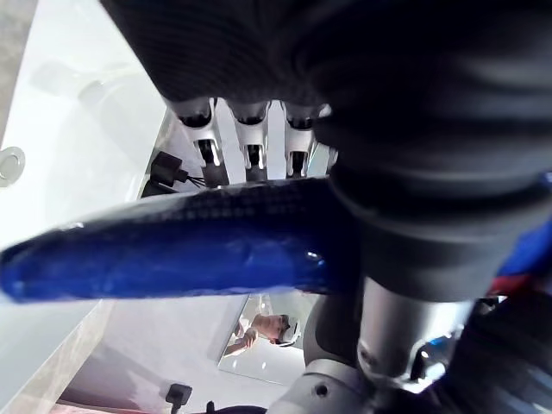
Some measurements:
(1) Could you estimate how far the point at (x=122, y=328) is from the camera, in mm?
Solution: About 631 millimeters from the camera.
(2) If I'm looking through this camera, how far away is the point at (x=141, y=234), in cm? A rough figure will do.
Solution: Depth: 9 centimeters.
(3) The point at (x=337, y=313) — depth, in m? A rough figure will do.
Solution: 0.11 meters or so.
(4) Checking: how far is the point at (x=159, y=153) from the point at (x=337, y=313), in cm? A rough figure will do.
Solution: Roughly 47 centimeters.
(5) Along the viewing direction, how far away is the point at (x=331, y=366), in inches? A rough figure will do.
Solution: I'd say 5 inches.
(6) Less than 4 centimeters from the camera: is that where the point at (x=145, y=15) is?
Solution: no
